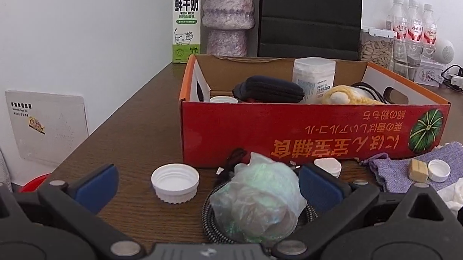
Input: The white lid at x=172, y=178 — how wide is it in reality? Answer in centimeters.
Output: 4.2 centimeters
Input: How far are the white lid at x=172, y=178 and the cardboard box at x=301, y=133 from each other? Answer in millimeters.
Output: 129 millimeters
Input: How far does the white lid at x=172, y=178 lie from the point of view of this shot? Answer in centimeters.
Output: 23.9 centimeters
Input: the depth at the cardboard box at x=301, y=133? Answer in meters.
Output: 0.264 meters
